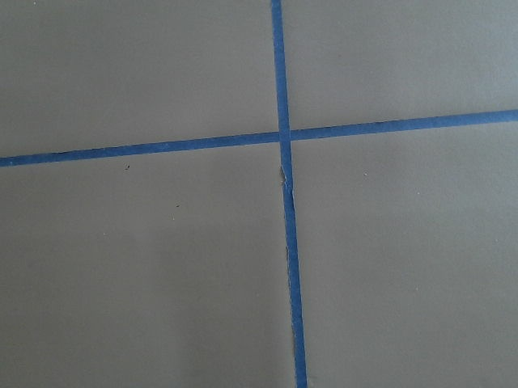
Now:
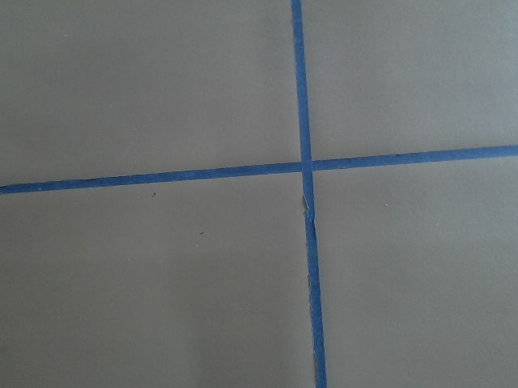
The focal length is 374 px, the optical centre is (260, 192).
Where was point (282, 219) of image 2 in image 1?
[260, 191]
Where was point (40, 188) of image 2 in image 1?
[11, 163]
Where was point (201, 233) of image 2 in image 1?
[178, 206]
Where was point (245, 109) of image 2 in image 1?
[221, 77]
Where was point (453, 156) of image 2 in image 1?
[435, 123]
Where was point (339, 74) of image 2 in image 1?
[318, 40]
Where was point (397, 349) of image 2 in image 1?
[376, 320]
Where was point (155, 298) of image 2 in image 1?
[132, 273]
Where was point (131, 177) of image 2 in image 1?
[105, 150]
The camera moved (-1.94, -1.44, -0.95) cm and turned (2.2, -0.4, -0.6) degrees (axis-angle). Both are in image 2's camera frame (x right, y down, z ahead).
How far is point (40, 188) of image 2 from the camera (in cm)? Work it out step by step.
In image 1: (11, 163)
Lens distortion: small
With the camera's turn undone = (11, 163) rotated by (-2.2, 0.4, 0.6) degrees = (16, 175)
Disparity in x = 16 - 40 = -24 px
Pixels from centre = 16 - 260 = -244 px
Depth = (focal length * move right - pixels from centre * move ahead) / disparity = (374 * (-1.94) - (-244) * (-0.95)) / (-24) = (-725.56 - 231.8) / (-24) = -957.36 / (-24) = 39.9 cm
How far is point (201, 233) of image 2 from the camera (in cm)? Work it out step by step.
In image 1: (178, 206)
Lens distortion: small
With the camera's turn undone = (178, 206) rotated by (-2.2, 0.4, 0.6) degrees = (180, 220)
Disparity in x = 180 - 201 = -21 px
Pixels from centre = 180 - 260 = -80 px
Depth = (focal length * move right - pixels from centre * move ahead) / disparity = (374 * (-1.94) - (-80) * (-0.95)) / (-21) = (-725.56 - 76) / (-21) = -801.56 / (-21) = 38.2 cm
